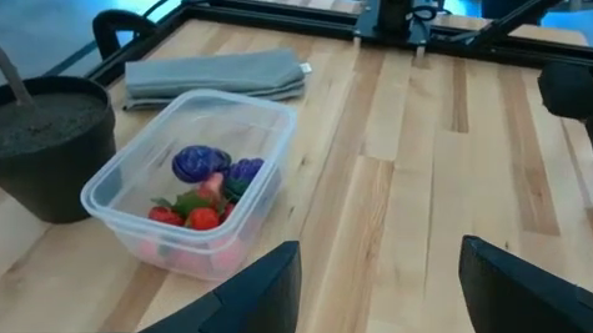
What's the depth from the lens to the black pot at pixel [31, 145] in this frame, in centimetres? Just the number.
36.2
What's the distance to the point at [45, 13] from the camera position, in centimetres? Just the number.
298.5
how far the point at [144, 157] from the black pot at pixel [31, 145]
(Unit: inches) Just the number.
3.5
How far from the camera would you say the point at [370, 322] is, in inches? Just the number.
12.5
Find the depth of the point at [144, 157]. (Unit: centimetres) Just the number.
37.0
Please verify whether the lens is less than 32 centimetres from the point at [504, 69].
no
